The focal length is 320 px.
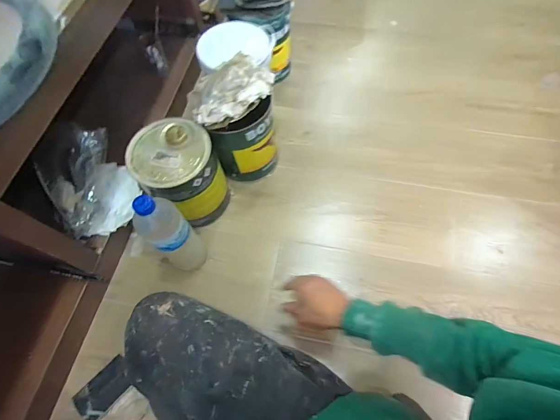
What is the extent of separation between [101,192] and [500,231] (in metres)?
0.942

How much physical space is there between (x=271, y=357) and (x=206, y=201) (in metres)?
0.368

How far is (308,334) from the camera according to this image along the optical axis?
0.662m

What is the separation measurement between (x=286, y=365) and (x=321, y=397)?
0.238ft

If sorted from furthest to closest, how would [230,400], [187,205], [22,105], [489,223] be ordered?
[489,223], [187,205], [230,400], [22,105]

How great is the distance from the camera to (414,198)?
2.815 ft

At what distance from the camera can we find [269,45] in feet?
2.469

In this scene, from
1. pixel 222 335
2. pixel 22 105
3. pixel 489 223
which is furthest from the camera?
pixel 489 223

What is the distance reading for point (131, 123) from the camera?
94.3 centimetres

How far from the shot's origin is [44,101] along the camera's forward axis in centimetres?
46.1

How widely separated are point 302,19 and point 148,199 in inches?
45.37

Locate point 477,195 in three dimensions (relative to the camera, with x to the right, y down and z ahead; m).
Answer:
(0.512, -0.038, 0.794)

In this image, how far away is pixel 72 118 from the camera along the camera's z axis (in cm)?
77.8

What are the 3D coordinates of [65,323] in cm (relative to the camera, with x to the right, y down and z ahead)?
(-41.2, 21.8, 62.8)

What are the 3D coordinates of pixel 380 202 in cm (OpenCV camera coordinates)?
(28.4, -2.0, 87.7)

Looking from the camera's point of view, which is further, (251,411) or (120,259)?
(120,259)

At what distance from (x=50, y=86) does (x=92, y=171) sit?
26.5 cm

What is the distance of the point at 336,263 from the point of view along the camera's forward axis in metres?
0.864

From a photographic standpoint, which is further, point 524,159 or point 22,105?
point 524,159

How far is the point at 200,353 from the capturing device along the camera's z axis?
510 millimetres

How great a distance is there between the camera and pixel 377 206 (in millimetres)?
876

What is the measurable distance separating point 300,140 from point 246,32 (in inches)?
11.41

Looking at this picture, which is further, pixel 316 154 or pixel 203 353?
pixel 316 154
